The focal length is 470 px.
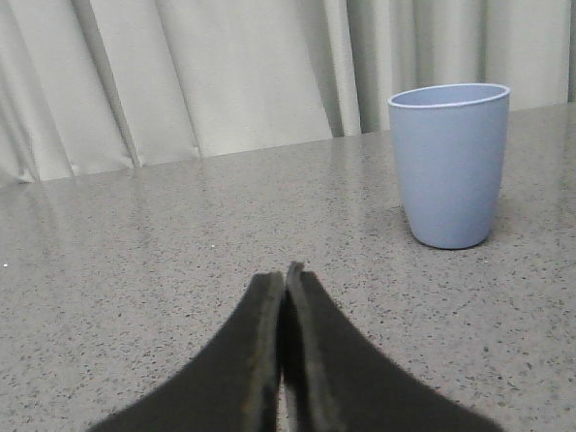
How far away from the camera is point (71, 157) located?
2.157 feet

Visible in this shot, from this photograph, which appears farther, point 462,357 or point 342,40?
point 342,40

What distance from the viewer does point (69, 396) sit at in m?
0.250

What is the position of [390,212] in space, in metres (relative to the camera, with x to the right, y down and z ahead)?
(0.089, -0.003, 0.414)

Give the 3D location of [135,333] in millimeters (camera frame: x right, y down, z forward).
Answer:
(-94, 72, 295)

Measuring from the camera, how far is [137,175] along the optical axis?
63.9 centimetres

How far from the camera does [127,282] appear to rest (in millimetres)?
358

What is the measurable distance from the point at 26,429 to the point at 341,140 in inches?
20.46

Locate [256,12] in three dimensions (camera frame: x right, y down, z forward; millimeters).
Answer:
(-42, -266, 610)

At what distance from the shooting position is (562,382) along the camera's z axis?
21.6 cm

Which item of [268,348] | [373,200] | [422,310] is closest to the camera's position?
[268,348]

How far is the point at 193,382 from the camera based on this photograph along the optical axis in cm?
7.0

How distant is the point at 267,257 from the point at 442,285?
5.12 inches

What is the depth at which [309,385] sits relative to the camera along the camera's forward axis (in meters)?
0.073

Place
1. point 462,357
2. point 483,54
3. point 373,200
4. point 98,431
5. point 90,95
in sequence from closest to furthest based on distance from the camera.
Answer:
1. point 98,431
2. point 462,357
3. point 373,200
4. point 90,95
5. point 483,54

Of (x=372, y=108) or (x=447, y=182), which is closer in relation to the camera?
(x=447, y=182)

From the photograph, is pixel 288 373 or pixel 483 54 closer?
pixel 288 373

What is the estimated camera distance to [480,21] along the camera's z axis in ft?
2.208

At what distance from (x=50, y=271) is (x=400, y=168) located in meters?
0.292

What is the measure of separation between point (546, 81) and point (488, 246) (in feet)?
1.562

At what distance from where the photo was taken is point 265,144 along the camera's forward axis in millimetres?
683

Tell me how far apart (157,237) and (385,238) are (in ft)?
0.666

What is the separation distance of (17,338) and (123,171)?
15.36 inches
